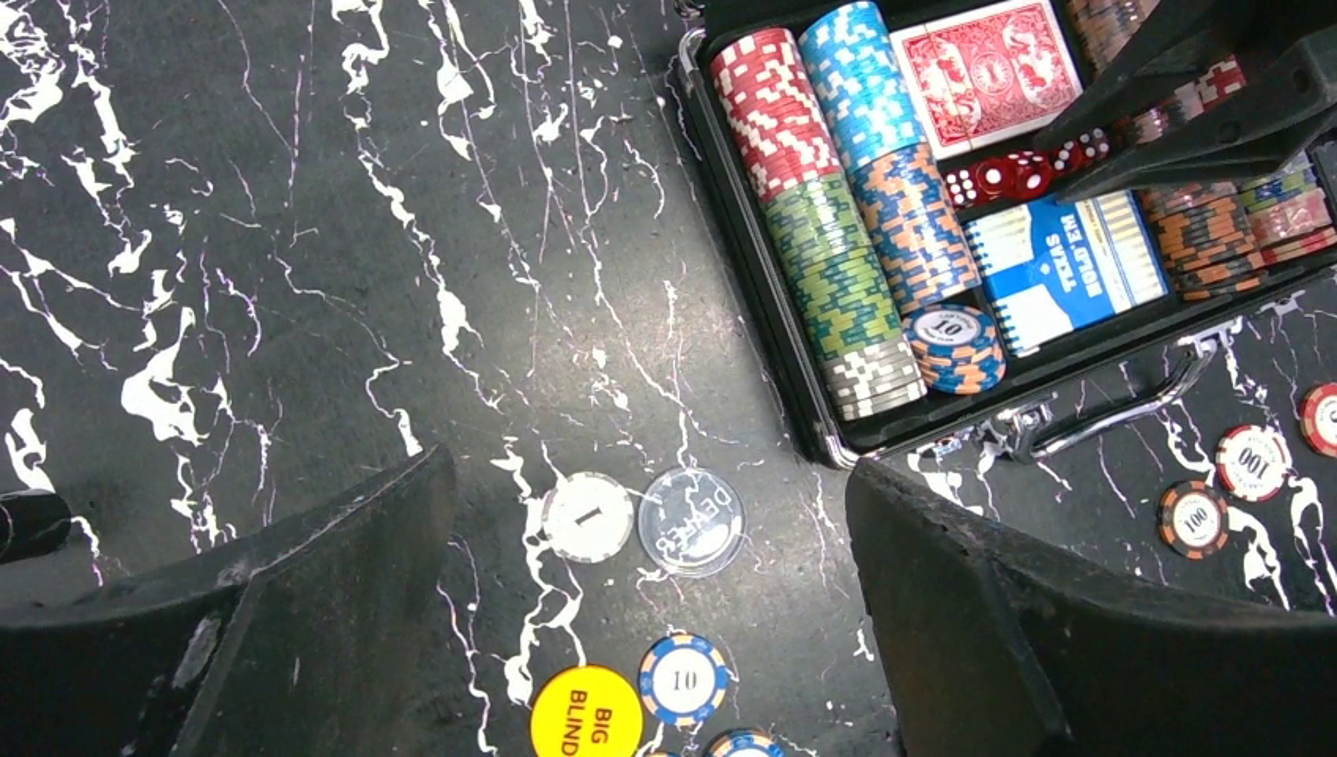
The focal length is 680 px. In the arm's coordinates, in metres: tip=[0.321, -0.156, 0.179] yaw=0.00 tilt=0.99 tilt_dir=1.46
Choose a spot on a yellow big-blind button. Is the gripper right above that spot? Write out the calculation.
Yellow big-blind button: pixel (585, 718)
Going straight down, the gripper lands at: (592, 460)
Gap right in the image ≈ -0.002 m
Gap up in the image ≈ -0.113 m
Image right, in the arm's axes = (cos(yaw), sin(yaw)) = (cos(0.00), sin(0.00)) = (1.000, 0.000)
Image up, in the arm's axes = (-sin(yaw), cos(yaw)) = (0.000, 1.000)
Move = gap right × image right + gap up × image up = -0.002 × (1.000, 0.000) + (-0.113) × (0.000, 1.000) = (-0.002, -0.113) m
Target = tip + move = (0.321, -0.156) + (-0.002, -0.113) = (0.319, -0.269) m
Length of the move = √((-0.002)² + (-0.113)²) = 0.113 m
Lined up (within 0.02 m)? 0.113 ≥ 0.02, so no
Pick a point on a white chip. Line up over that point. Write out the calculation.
White chip: pixel (587, 516)
Going straight down, the gripper lands at: (592, 460)
Gap right in the image ≈ -0.002 m
Gap up in the image ≈ -0.025 m
Image right, in the arm's axes = (cos(yaw), sin(yaw)) = (cos(0.00), sin(0.00)) = (1.000, 0.000)
Image up, in the arm's axes = (-sin(yaw), cos(yaw)) = (0.000, 1.000)
Move = gap right × image right + gap up × image up = -0.002 × (1.000, 0.000) + (-0.025) × (0.000, 1.000) = (-0.002, -0.025) m
Target = tip + move = (0.321, -0.156) + (-0.002, -0.025) = (0.319, -0.181) m
Length of the move = √((-0.002)² + (-0.025)²) = 0.025 m
Lined up before moving (within 0.02 m)? 0.025 ≥ 0.02, so no
